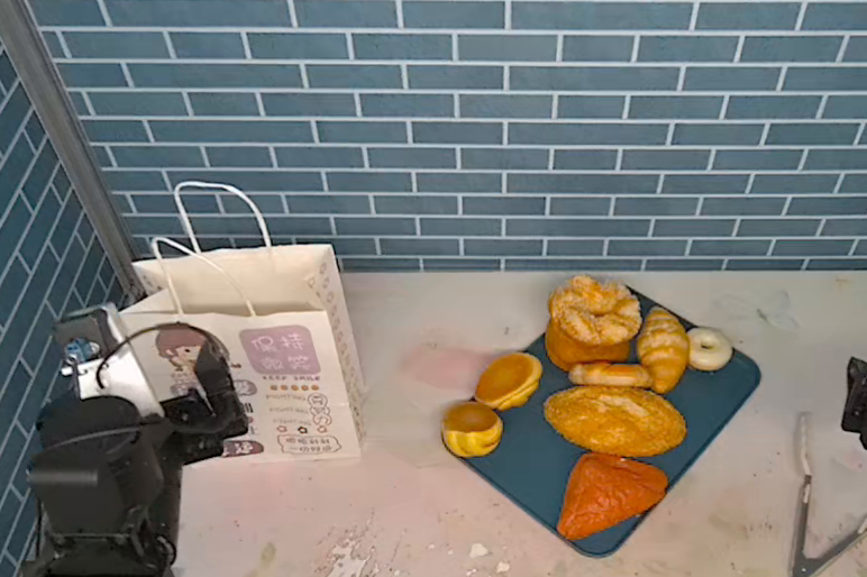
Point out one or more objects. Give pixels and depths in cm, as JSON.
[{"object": "large oval seeded bread", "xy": [581, 419], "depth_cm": 101.9}, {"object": "large round twisted bread", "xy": [582, 307], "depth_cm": 112.0}]
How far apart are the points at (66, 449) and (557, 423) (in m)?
0.644
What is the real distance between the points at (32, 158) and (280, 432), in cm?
46.6
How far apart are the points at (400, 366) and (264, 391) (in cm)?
25.6
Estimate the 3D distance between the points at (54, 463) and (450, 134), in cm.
73.4
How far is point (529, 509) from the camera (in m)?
0.983
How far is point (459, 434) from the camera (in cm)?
99.7
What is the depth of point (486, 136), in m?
1.099
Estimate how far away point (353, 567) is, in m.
0.945
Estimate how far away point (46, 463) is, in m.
0.484
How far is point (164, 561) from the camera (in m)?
0.527
